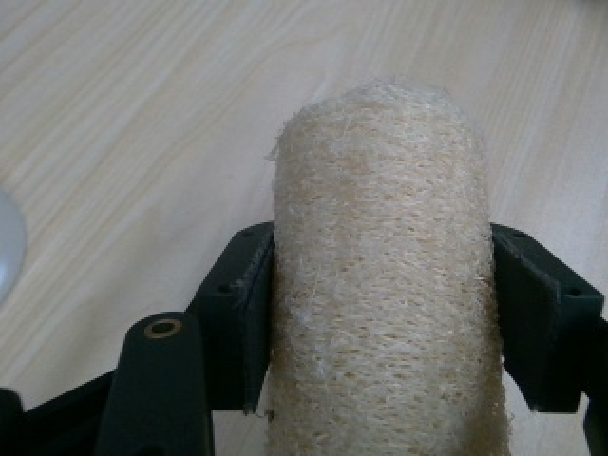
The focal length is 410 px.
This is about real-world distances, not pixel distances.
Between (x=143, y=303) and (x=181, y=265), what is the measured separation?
0.018 meters

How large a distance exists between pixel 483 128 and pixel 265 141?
0.296 feet

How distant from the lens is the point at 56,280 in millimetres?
152

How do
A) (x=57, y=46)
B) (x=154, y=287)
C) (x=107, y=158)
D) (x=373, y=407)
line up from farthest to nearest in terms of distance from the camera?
(x=57, y=46)
(x=107, y=158)
(x=154, y=287)
(x=373, y=407)

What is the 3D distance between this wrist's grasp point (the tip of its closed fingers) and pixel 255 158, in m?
0.075

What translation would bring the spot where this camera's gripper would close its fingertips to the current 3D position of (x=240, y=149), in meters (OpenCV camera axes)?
(-0.045, -0.039, 0.055)

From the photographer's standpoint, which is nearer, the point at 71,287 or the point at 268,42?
the point at 71,287

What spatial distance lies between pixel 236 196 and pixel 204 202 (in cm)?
1.2

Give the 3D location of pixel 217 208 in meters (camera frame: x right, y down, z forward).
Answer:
(-0.032, -0.007, 0.159)

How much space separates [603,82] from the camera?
0.556 ft

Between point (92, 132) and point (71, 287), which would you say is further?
point (92, 132)

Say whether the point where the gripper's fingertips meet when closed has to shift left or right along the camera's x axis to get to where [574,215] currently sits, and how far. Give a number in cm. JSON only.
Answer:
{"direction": "right", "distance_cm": 8.3}

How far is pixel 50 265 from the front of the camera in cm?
15.5

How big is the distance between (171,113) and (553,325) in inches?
6.33

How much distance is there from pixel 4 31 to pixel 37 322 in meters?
0.138

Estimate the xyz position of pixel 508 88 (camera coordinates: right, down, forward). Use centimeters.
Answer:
(8.9, -6.1, 17.2)

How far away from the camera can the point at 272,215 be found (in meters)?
0.156

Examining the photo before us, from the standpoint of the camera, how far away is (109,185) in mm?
165

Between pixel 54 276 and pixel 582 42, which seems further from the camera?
pixel 582 42

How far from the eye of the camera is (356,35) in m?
0.187

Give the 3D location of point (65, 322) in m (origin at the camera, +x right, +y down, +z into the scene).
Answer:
(-0.080, 0.032, 0.147)

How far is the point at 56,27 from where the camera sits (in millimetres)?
197

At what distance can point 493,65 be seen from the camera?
177 mm

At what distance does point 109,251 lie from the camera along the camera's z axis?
0.509 feet

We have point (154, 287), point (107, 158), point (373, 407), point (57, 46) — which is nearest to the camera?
point (373, 407)

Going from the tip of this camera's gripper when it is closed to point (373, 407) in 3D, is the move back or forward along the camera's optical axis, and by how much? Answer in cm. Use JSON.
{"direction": "back", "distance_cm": 5.6}

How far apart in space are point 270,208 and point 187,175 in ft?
0.117
